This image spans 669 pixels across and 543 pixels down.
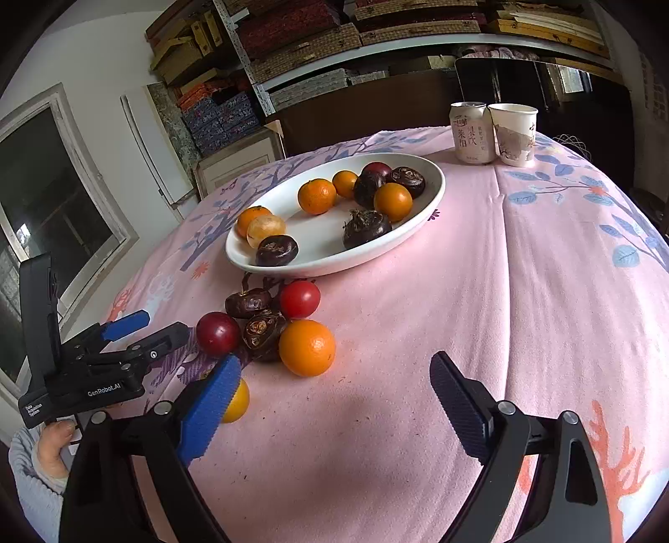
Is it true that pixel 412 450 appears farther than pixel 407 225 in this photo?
No

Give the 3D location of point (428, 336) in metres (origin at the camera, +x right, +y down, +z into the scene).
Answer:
(0.059, 0.032, 0.154)

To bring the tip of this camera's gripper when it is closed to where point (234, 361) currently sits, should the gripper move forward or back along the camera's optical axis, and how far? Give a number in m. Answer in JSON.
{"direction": "back", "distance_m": 0.023}

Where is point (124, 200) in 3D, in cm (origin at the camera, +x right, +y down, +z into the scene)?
(-112.4, -45.0, 96.8)

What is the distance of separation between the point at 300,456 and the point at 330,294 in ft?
0.421

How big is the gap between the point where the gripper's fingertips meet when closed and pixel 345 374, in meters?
0.033

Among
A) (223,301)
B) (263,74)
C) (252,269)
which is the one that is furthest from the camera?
(263,74)

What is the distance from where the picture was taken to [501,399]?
10.7 cm

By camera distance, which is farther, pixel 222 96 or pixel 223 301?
pixel 222 96

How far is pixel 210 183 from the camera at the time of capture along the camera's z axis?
1316 millimetres

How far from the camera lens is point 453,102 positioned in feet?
2.602

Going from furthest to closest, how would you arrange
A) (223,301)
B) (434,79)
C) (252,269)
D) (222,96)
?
(222,96)
(434,79)
(223,301)
(252,269)

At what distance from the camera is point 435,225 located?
0.760 feet

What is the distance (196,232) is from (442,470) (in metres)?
0.525

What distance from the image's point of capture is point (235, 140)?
1.263 m

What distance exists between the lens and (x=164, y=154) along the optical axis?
1.136 metres

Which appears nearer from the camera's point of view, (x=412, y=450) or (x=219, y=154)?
(x=412, y=450)

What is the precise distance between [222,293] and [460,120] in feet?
1.234

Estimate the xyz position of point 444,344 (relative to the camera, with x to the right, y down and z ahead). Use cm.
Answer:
(6.7, 3.7, 14.6)

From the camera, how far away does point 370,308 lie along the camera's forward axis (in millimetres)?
189

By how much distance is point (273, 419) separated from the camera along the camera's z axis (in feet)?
0.479

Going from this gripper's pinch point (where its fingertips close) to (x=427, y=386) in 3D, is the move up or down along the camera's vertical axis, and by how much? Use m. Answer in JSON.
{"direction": "down", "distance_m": 0.021}

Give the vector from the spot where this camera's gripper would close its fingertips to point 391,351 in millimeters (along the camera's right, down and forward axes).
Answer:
(34, 6, 28)

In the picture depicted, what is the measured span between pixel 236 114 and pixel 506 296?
1547 millimetres

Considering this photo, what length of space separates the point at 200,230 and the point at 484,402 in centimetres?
52.2

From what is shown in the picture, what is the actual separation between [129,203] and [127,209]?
0.037 m

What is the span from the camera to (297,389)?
157mm
